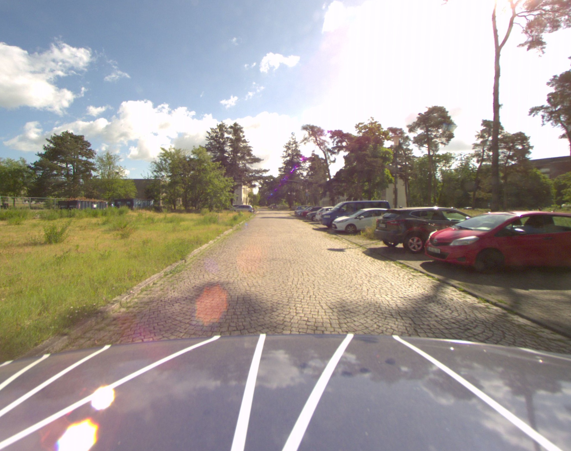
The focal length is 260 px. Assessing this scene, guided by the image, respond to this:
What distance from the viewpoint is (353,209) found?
60.0 feet

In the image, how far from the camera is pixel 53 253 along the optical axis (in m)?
7.80

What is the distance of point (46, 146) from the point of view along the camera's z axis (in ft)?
169

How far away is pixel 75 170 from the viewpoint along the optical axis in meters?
58.1

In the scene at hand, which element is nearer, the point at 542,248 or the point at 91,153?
the point at 542,248

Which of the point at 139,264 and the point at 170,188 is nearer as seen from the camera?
the point at 139,264

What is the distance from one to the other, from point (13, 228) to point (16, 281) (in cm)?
1311

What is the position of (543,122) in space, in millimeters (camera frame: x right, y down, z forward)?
(44266, -18050, 47709)

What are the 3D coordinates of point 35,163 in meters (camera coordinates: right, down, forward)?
(-55.02, -13.46, 51.25)

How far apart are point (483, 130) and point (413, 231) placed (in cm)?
7124

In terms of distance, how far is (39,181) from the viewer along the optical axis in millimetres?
54316

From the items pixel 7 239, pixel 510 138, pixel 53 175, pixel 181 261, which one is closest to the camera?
pixel 181 261

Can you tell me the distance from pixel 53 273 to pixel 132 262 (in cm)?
171

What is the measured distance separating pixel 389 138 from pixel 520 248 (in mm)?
52154

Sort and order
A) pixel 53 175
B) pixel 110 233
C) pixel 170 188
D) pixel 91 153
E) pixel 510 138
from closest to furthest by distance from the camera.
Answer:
pixel 110 233
pixel 170 188
pixel 53 175
pixel 510 138
pixel 91 153

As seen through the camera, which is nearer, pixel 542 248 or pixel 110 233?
pixel 542 248

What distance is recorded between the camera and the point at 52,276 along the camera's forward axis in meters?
5.36

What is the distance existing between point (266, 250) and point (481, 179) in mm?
74081

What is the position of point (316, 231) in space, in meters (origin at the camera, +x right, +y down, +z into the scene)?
(2.13, 0.38, 19.22)

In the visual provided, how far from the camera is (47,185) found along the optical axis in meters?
51.4

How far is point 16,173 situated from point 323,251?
84099 millimetres

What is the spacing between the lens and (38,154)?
169 feet

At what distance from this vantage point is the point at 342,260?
28.8 ft
